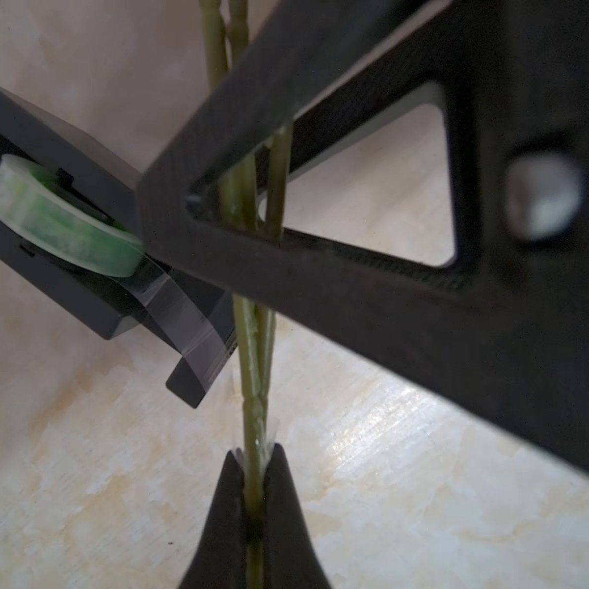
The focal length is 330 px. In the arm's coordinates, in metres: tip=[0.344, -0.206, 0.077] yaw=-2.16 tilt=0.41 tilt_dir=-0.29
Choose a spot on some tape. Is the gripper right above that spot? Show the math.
Tape: pixel (58, 224)
Going straight down, the gripper lands at: (264, 383)
Error right in the image ≈ -0.052 m
Error up in the image ≈ 0.066 m
Image right, in the arm's axes = (cos(yaw), sin(yaw)) = (cos(-2.16), sin(-2.16)) = (-0.556, -0.831)
Image up, in the arm's axes = (-sin(yaw), cos(yaw)) = (0.831, -0.556)
Move = error right × image right + error up × image up = -0.052 × (-0.556, -0.831) + 0.066 × (0.831, -0.556) = (0.084, 0.007) m
Target = tip + move = (0.344, -0.206) + (0.084, 0.007) = (0.428, -0.199) m
Distance to move = √(0.084² + 0.007²) = 0.084 m
Lined up (within 0.02 m)? 0.084 ≥ 0.02, so no
